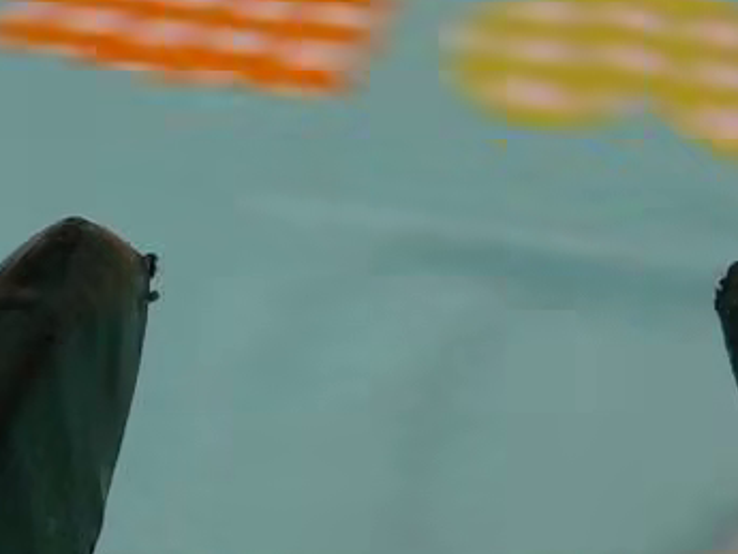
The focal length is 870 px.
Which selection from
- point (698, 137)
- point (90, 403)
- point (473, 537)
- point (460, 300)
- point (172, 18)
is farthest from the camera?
point (172, 18)

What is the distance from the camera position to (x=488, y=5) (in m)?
0.327

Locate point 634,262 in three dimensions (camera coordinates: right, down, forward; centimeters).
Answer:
(6.8, -0.4, 22.5)

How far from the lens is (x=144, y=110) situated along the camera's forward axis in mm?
278

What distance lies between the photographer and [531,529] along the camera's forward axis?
173 millimetres

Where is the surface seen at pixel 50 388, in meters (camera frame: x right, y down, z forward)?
(-0.026, 0.009, 0.071)

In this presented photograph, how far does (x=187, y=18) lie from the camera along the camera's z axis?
0.320 metres

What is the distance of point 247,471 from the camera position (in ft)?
0.594

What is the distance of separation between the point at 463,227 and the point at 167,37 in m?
0.143

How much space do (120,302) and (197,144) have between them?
179 millimetres

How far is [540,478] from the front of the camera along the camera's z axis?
0.181 meters

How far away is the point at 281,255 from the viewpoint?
22.7 centimetres

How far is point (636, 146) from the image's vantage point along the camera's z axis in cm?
26.2

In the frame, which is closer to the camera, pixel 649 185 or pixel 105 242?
pixel 105 242

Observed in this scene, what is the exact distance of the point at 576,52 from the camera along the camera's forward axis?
0.302 metres

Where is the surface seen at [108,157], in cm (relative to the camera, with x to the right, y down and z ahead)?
(-7.8, -3.6, 26.0)

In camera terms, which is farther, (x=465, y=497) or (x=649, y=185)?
(x=649, y=185)

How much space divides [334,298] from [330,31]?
0.136 metres

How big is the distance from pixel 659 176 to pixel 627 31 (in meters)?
0.086

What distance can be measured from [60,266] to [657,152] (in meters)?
0.214

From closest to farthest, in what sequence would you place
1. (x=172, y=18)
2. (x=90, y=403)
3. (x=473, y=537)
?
(x=90, y=403)
(x=473, y=537)
(x=172, y=18)

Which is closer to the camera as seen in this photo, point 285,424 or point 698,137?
point 285,424

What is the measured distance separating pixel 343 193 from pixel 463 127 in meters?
0.049
